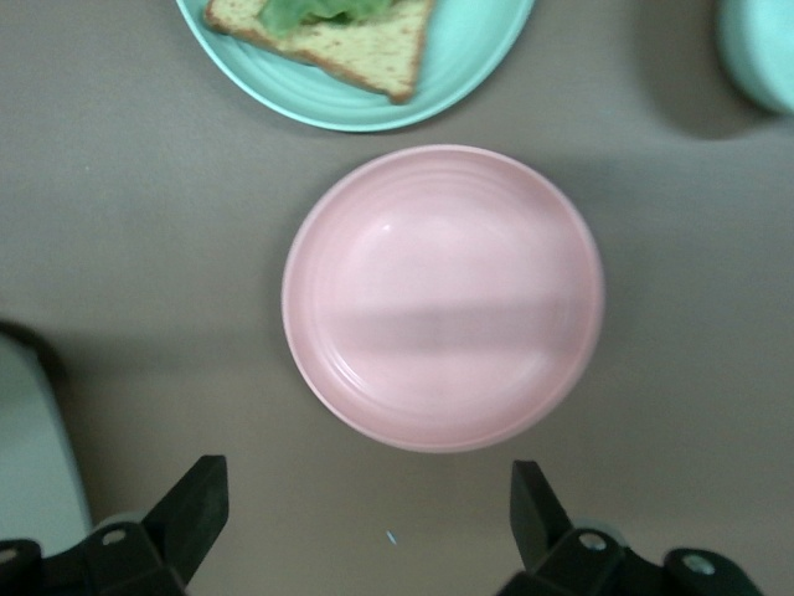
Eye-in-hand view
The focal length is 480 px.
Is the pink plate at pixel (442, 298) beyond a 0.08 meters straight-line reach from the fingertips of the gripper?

Yes.

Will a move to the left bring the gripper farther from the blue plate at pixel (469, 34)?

Yes.

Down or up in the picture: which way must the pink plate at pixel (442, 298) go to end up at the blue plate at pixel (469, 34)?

Up.

